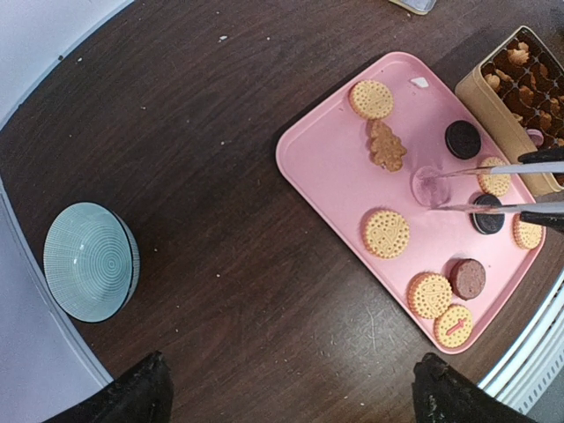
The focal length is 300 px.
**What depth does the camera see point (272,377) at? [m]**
0.275 metres

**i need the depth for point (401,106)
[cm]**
30.1 centimetres

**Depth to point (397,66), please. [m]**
0.305 metres

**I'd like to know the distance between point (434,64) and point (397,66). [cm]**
5.8 centimetres

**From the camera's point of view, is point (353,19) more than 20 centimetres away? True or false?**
true

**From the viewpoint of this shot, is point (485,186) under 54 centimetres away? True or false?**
true

